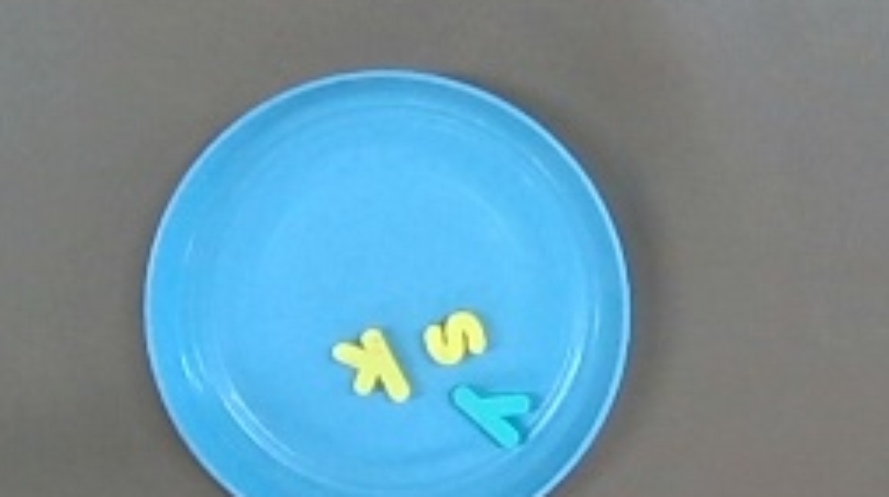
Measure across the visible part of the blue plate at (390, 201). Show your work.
Real size ≈ 19.7 cm
Edges: (145, 309), (628, 309)
Apparent size = 628 - 145 = 483 px
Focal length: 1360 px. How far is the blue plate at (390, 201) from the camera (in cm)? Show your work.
Distance from the camera = focal length * real size / apparent size = 1360 * 19.7 / 483 = 55.5 cm
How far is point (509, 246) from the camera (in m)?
0.568
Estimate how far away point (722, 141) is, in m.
0.570
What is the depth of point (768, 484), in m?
0.584
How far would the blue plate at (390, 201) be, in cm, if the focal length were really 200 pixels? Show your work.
Distance from the camera = focal length * real size / apparent size = 200 * 19.7 / 483 = 8.2 cm
